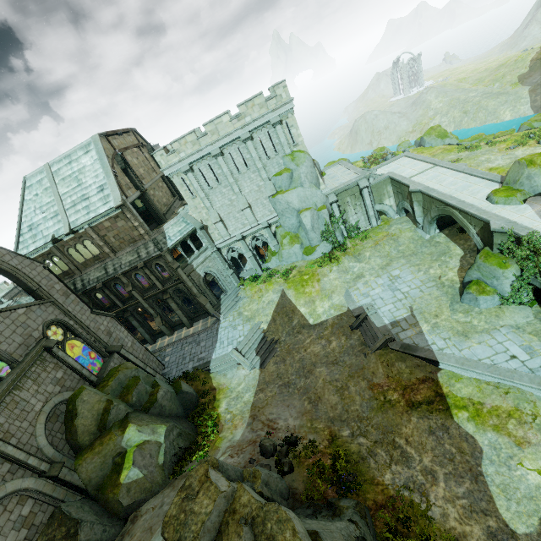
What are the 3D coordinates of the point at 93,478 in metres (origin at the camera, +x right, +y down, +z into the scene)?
(-9.68, 11.35, 14.79)

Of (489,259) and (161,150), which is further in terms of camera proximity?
(161,150)

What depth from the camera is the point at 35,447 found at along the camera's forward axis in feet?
49.1

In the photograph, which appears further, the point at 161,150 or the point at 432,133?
the point at 432,133

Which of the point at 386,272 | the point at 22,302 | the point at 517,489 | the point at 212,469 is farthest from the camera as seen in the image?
the point at 22,302

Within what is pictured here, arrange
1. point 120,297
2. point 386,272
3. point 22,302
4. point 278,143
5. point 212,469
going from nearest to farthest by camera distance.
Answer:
point 212,469
point 386,272
point 278,143
point 120,297
point 22,302

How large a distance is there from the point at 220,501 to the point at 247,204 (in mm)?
23964

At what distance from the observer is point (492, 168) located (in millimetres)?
29906

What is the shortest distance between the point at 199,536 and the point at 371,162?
4818 centimetres

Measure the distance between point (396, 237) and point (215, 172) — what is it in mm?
19546

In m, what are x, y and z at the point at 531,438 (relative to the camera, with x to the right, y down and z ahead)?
(12.55, 8.07, 13.02)

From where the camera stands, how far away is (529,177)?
16938 mm

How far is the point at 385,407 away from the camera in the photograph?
1697 cm

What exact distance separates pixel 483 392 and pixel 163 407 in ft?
66.1

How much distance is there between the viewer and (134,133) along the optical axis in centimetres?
3384

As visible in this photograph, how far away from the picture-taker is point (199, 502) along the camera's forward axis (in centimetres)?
1023

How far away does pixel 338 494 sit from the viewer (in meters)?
14.1

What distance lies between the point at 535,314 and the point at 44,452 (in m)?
29.6

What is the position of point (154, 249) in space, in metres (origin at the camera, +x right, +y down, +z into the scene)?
(-11.55, -2.06, 26.89)

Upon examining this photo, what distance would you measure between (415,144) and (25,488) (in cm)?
5915

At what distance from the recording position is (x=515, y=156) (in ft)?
97.7

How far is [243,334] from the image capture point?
26.5 m

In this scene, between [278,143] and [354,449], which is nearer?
[354,449]
